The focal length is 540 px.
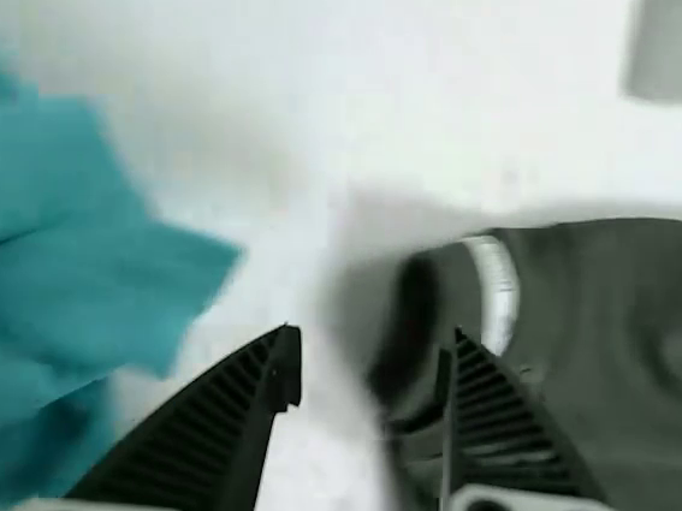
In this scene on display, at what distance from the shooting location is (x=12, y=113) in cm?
13.0

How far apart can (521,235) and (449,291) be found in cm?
3.5

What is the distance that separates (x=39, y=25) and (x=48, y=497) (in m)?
0.148

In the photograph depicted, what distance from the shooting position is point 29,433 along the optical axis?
0.175 m

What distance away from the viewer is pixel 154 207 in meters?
0.179

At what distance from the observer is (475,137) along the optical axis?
17.6 centimetres

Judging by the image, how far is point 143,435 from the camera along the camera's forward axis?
9.2 centimetres

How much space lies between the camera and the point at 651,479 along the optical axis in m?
0.197

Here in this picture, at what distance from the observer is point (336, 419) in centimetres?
19.6

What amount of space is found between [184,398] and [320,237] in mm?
89

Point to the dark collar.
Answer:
(568, 326)

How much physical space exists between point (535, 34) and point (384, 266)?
85 millimetres

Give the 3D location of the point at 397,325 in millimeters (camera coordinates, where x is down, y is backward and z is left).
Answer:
(24, -188, -20)

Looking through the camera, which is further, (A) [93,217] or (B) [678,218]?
(B) [678,218]

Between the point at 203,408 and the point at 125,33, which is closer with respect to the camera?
the point at 203,408

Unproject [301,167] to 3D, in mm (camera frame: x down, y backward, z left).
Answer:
(-29, -177, 13)

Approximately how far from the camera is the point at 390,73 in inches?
6.73

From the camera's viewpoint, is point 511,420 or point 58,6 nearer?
point 511,420
